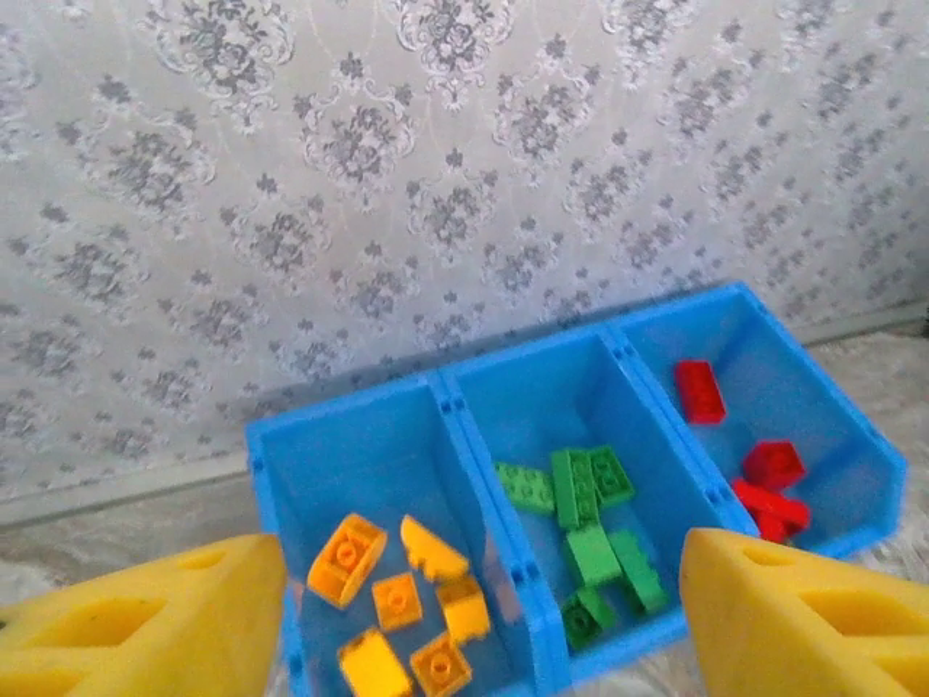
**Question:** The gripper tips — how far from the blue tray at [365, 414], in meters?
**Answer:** approx. 0.359 meters

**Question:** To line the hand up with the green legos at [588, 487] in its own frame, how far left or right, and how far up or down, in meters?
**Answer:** right: 0.094 meters / down: 0.242 meters

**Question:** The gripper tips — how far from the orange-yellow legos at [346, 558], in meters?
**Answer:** approx. 0.380 meters

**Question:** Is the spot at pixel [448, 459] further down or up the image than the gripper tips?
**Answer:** up

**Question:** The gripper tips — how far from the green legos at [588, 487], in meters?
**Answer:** approx. 0.411 meters

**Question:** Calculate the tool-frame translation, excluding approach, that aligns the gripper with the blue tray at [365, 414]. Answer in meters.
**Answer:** left: 0.087 meters / down: 0.164 meters

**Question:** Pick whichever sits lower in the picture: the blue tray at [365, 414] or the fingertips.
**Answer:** the fingertips

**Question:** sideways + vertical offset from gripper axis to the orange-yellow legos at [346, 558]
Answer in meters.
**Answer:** left: 0.101 meters / down: 0.263 meters

